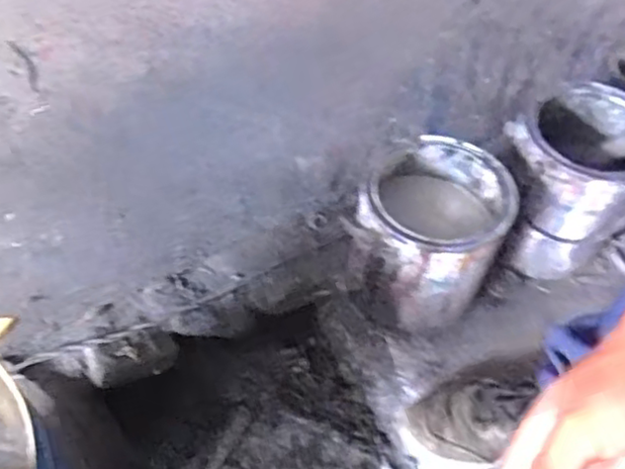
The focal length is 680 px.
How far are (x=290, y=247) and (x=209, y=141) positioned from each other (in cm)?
25.0

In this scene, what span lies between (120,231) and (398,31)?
1.317 ft

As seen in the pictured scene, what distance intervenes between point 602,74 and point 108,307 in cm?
81.3

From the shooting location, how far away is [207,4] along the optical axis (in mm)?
630

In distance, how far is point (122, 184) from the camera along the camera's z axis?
2.463ft

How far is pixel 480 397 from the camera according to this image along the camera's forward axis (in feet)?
2.620

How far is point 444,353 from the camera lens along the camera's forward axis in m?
0.893

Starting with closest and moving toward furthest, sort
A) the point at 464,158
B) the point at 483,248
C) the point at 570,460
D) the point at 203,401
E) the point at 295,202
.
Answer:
the point at 570,460 < the point at 483,248 < the point at 464,158 < the point at 295,202 < the point at 203,401

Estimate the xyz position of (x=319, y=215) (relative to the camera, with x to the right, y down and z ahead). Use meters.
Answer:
(0.009, -0.027, 1.005)

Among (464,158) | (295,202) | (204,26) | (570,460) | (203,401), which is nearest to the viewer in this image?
(570,460)

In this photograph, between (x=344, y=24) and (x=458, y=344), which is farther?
(x=458, y=344)

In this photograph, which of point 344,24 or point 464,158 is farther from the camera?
point 464,158

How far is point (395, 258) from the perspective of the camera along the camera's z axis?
787 mm

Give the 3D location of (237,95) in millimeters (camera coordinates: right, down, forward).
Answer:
(-83, -152, 754)

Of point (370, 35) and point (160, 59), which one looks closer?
point (160, 59)

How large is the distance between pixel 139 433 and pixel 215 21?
667mm

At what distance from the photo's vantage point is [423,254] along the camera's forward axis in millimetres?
753

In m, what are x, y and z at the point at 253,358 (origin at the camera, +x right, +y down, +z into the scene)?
(-0.099, 0.206, 1.124)

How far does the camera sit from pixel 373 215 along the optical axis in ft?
2.553

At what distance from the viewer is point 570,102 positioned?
96.2 centimetres

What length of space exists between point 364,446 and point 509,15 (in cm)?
63.4

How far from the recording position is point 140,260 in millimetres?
870

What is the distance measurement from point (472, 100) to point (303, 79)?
0.334m
